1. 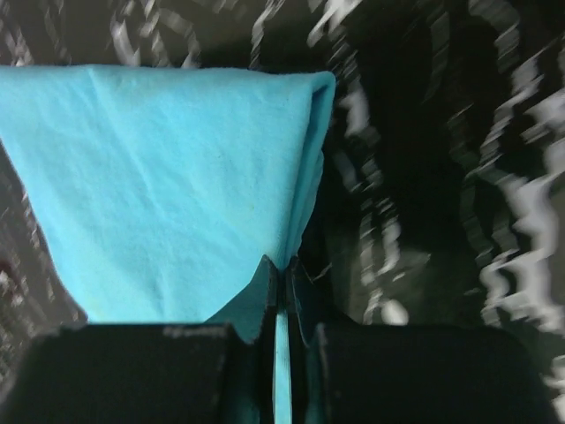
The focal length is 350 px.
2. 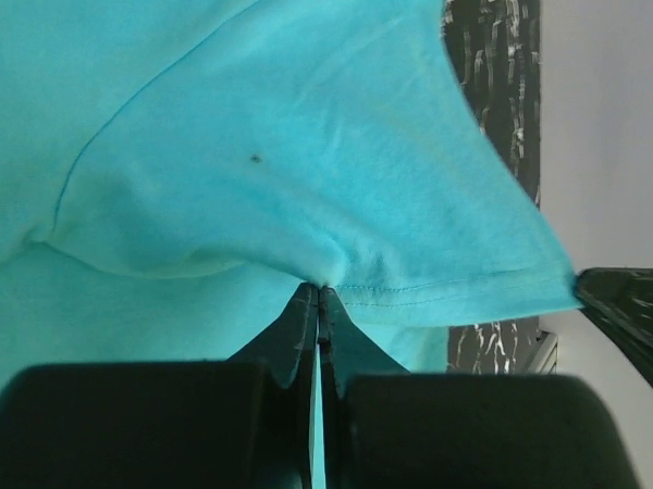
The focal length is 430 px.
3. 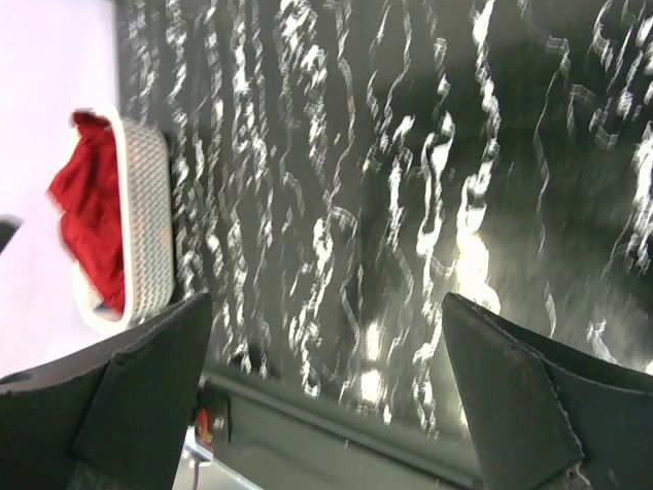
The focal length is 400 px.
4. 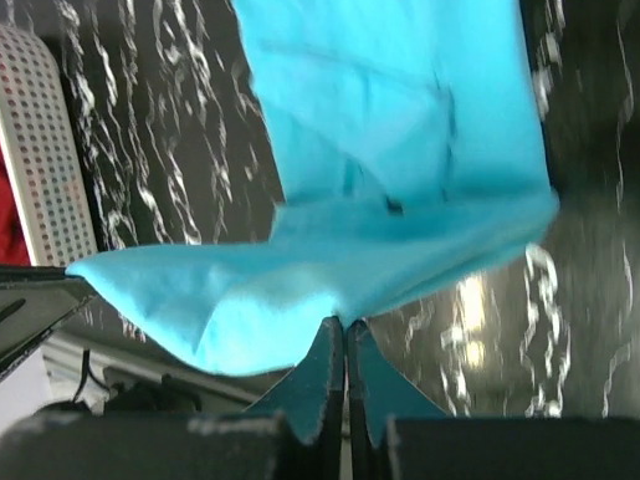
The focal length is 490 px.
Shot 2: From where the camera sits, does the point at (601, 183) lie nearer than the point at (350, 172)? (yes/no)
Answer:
No
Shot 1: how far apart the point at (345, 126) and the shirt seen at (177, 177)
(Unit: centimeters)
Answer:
Just about 8.2 centimetres.
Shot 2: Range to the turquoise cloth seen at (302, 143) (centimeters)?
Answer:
About 17.3 centimetres from the camera.
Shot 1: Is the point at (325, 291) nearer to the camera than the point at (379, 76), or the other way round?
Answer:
the point at (379, 76)
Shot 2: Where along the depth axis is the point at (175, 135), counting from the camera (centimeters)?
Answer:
Close to 13.8 centimetres.
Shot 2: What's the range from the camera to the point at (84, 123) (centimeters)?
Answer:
About 11.9 centimetres.
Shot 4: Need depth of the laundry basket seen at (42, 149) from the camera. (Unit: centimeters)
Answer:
Looks like 54.7 centimetres.
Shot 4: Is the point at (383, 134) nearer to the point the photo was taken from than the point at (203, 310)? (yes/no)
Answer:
No
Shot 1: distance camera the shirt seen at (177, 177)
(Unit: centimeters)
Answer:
Its depth is about 16.5 centimetres.
